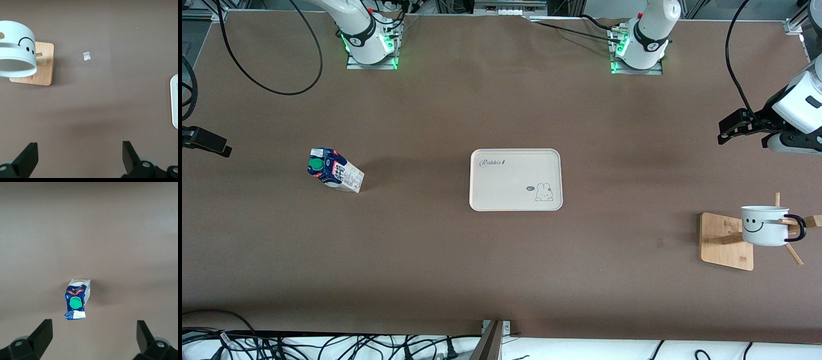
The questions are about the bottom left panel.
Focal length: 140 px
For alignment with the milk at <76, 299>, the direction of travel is left.
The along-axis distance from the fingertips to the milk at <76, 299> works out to 23.4 centimeters.
